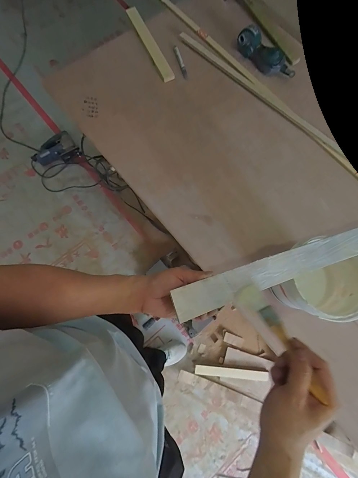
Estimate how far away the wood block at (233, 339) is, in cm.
126.3
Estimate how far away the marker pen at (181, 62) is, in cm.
74.9
